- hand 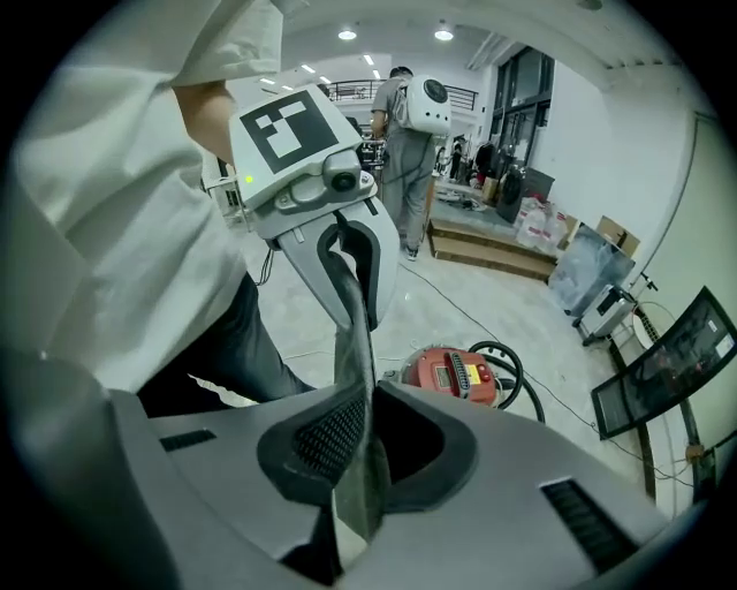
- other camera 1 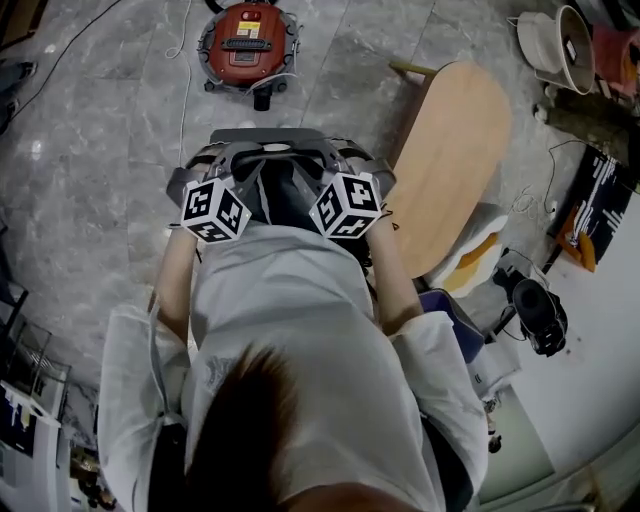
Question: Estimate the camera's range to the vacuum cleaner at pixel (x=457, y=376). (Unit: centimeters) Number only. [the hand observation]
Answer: 39.1

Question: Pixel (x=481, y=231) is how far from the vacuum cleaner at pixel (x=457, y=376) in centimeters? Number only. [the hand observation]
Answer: 191.1

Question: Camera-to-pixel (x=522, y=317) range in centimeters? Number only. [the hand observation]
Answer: 107.6

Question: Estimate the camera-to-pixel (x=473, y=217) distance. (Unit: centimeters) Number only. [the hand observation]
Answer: 187.4

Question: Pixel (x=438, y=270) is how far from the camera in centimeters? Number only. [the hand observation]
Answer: 143.8

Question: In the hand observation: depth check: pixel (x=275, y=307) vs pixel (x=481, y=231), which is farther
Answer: pixel (x=481, y=231)

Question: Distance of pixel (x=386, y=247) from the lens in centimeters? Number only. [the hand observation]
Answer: 14.5

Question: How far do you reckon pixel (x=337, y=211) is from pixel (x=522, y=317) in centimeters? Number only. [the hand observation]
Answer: 152.2

